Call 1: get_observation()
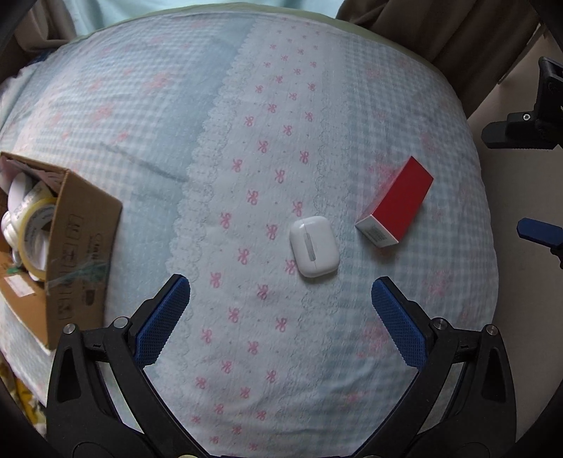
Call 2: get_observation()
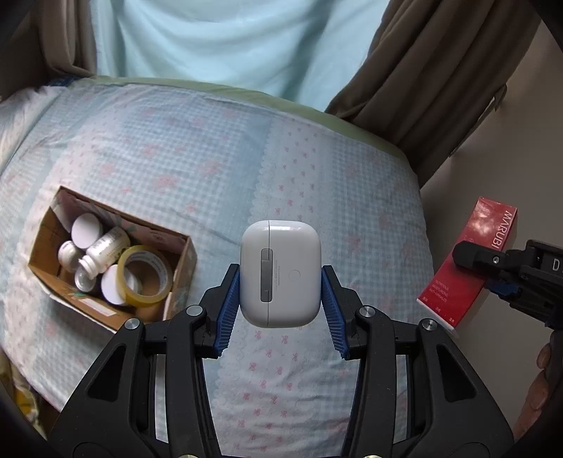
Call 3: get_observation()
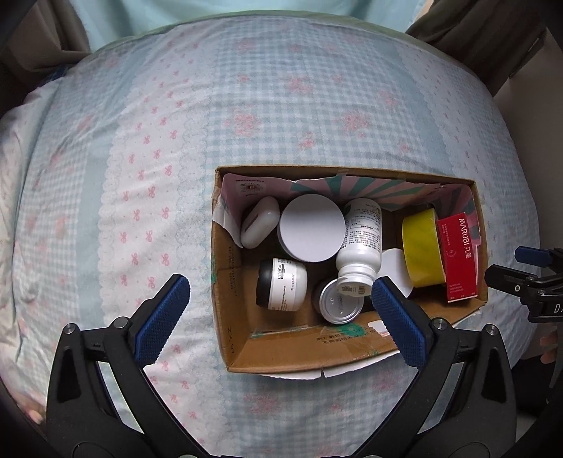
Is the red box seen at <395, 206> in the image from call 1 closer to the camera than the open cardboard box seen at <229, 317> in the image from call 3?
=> No
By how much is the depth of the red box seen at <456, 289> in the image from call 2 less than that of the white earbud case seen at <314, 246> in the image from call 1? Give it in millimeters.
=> 101
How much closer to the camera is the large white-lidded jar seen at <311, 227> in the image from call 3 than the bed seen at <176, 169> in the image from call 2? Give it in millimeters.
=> 224
